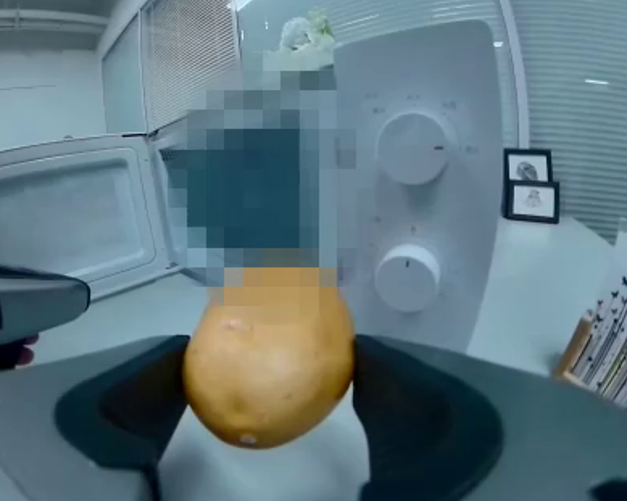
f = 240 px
Operator: The point at (x=253, y=285) — depth (meters)? Answer in JSON.
Robot: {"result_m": 0.091}
Operator: From the camera, how far is the point at (x=348, y=416) (meters)? Answer in JSON.
Robot: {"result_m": 0.172}
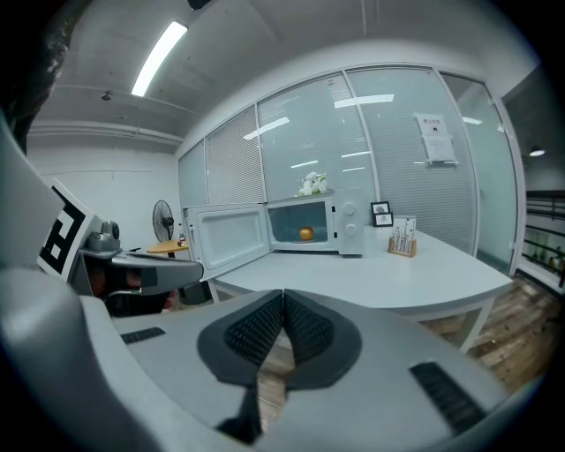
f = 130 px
Operator: The point at (x=349, y=212) — depth (meters)? Answer in JSON.
Robot: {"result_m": 0.430}
Operator: From the camera, how far is the point at (x=177, y=145) (meters)? Answer in JSON.
Robot: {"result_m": 2.218}
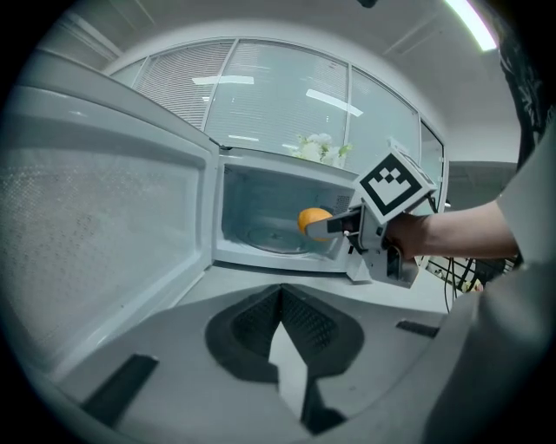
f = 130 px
Operator: The point at (x=214, y=153) — depth (meters)? Answer in JSON.
Robot: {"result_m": 0.192}
Operator: From the camera, how far is the point at (x=370, y=244) (meters)? Answer in JSON.
Robot: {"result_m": 0.136}
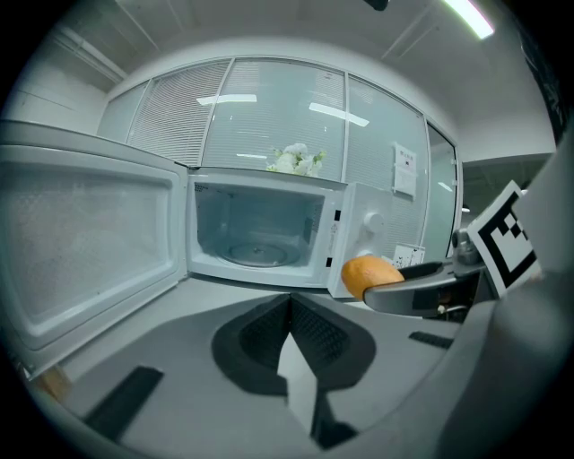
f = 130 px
Operator: The point at (x=198, y=125) — depth (meters)? Answer in JSON.
Robot: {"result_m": 0.801}
Operator: From the camera, how far is the point at (x=371, y=253) (meters)? Answer in JSON.
Robot: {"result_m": 0.246}
